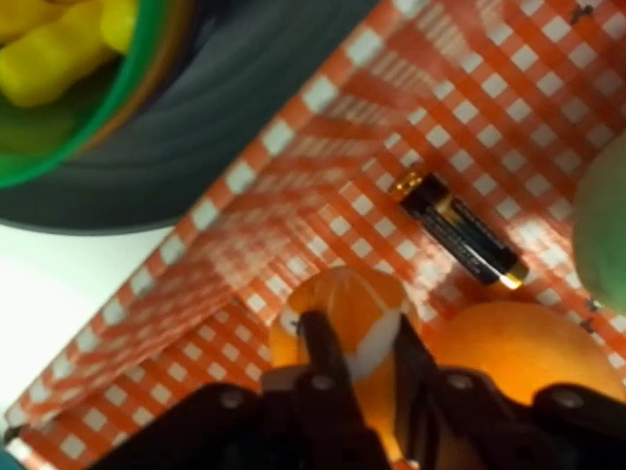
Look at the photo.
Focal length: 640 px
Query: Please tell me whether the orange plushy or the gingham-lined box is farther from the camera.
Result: orange plushy
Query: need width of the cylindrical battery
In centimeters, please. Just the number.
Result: 1.4
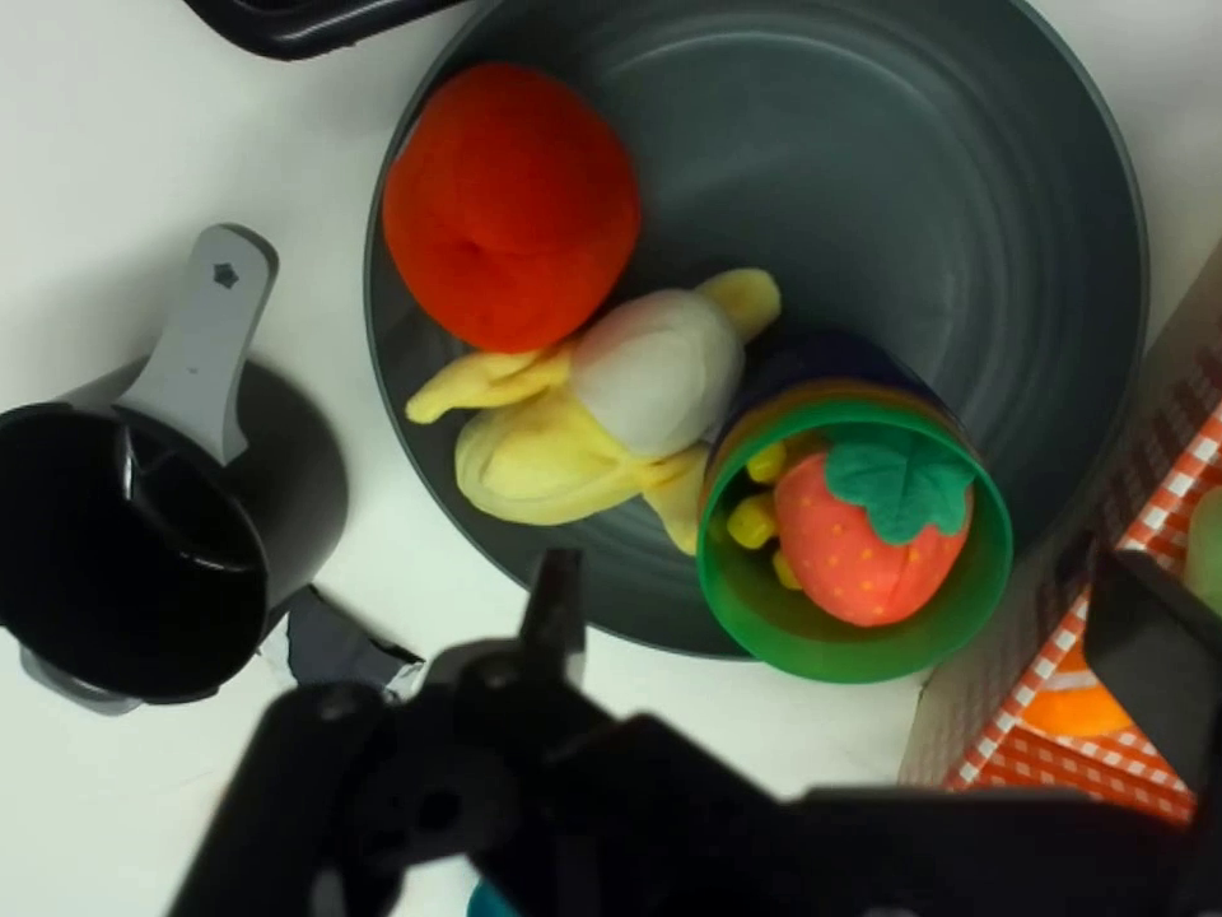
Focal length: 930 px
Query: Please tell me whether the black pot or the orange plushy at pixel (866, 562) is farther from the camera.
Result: black pot
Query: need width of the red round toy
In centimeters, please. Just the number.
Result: 7.1
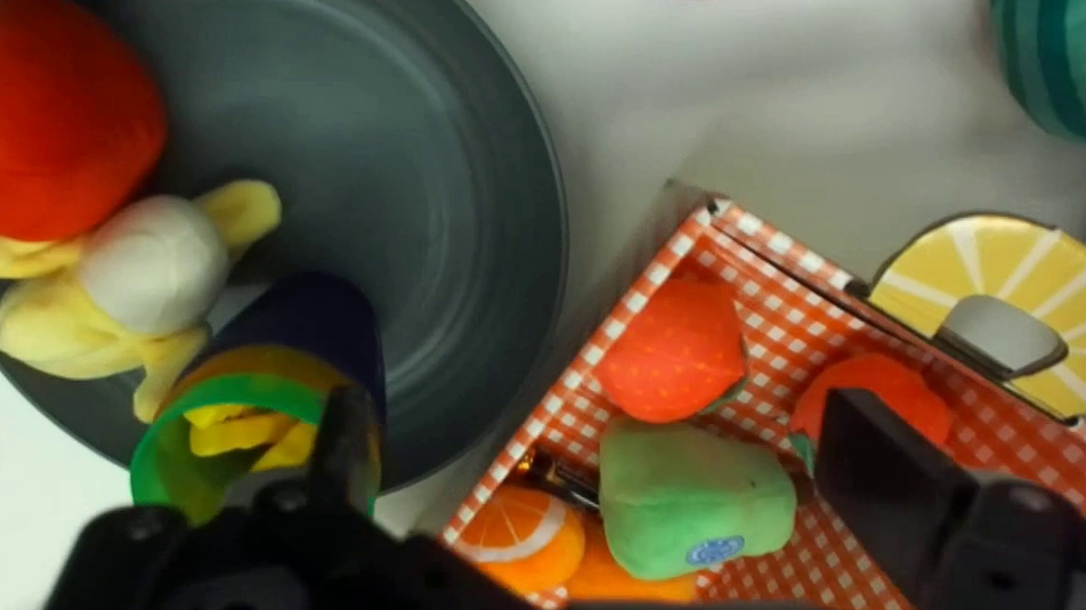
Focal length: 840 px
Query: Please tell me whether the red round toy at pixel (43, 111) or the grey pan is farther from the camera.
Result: grey pan
